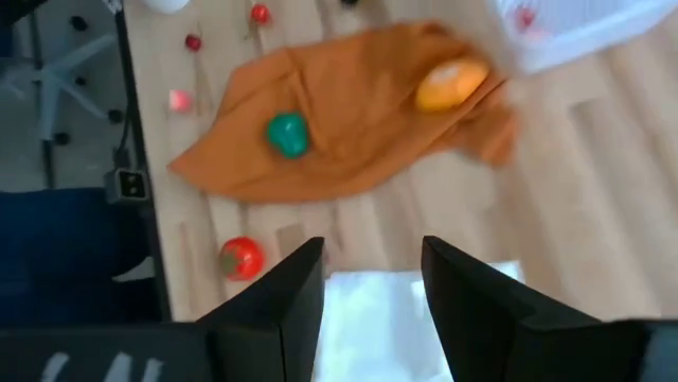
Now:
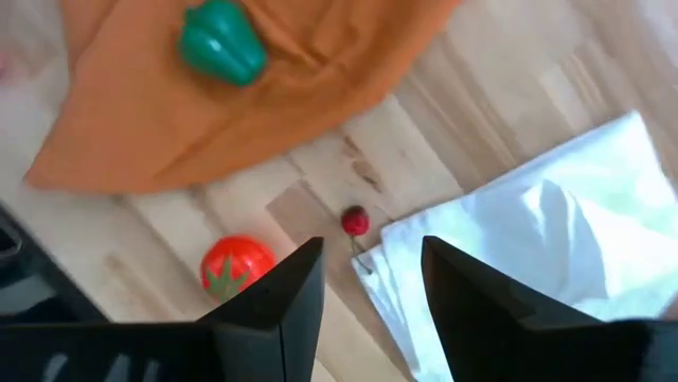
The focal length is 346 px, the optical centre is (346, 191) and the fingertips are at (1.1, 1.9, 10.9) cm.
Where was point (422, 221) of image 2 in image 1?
[356, 277]
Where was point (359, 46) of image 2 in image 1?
[360, 158]
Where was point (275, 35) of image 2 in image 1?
[317, 138]
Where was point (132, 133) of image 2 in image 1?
[226, 161]
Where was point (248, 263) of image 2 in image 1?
[246, 254]
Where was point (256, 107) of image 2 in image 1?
[292, 172]
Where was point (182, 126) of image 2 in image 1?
[252, 168]
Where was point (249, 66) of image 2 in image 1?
[294, 149]
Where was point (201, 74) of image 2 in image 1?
[271, 146]
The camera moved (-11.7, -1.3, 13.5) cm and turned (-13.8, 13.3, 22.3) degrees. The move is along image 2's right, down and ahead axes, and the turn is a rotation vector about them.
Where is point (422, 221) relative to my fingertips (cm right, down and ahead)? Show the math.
In image 1: (356, 277)
Lens distortion: small
With the camera's turn undone = (356, 277) rotated by (13.8, -13.3, -22.3) degrees = (293, 200)
Shift in x = 293 - 422 = -129 px
Pixels from centre = 293 - 346 = -53 px
Depth = (focal length * move right - pixels from centre * move ahead) / shift = (346 * (-11.7) - (-53) * 13.5) / (-129) = (-4048.2 - (-715.5)) / (-129) = -3332.7 / (-129) = 25.8 cm
Right of the camera = (x - centre x) * depth / focal length = (422 - 346) * 25.8 / 346 = 5.7 cm
Down from the camera = (y - centre y) * depth / focal length = (221 - 191) * 25.8 / 346 = 2.2 cm
Offset = (right, down, depth) - fingertips = (5.7, 2.2, 25.8) - (1.1, 1.9, 10.9) = (4.6, 0.3, 14.9) cm
Between the fingers? no
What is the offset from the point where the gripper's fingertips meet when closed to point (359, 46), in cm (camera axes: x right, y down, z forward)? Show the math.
In image 1: (360, 158)
Lens distortion: small
With the camera's turn undone = (360, 158) rotated by (13.8, -13.3, -22.3) degrees = (247, 83)
Shift in x = 247 - 359 = -112 px
Pixels from centre = 247 - 346 = -99 px
Depth = (focal length * move right - pixels from centre * move ahead) / shift = (346 * (-11.7) - (-99) * 13.5) / (-112) = (-4048.2 - (-1336.5)) / (-112) = -2711.7 / (-112) = 24.2 cm
Right of the camera = (x - centre x) * depth / focal length = (359 - 346) * 24.2 / 346 = 0.9 cm
Down from the camera = (y - centre y) * depth / focal length = (46 - 191) * 24.2 / 346 = -10.1 cm
Offset = (right, down, depth) - fingertips = (0.9, -10.1, 24.2) - (1.1, 1.9, 10.9) = (-0.2, -12.0, 13.3) cm
Between the fingers? no
